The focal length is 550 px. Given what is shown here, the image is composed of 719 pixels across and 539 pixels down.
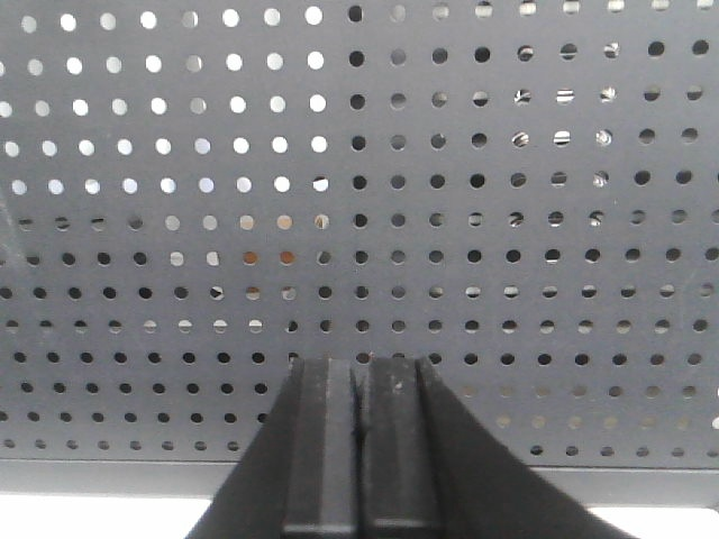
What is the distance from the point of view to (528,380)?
0.769ft

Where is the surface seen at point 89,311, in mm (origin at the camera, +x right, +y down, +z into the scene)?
(-113, 25, 237)

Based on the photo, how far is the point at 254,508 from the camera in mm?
66

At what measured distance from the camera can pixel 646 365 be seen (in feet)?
0.756

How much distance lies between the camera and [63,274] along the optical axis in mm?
232

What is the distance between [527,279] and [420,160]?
0.064 meters

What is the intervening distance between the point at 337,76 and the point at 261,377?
0.130m

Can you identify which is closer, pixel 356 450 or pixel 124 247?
pixel 356 450

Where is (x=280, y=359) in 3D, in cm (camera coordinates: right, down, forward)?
(-3.3, 4.6, 23.9)

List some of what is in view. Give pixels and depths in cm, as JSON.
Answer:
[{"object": "perforated board", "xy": [449, 225], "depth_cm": 21.8}]

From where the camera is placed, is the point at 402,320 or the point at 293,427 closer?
the point at 293,427

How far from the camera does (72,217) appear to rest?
0.224 metres

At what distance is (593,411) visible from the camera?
0.238 m

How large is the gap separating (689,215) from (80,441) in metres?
0.276

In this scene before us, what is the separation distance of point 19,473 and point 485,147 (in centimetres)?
26.0

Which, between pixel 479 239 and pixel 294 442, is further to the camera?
pixel 479 239

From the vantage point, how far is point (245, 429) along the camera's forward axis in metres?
0.251

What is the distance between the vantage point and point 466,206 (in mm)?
215
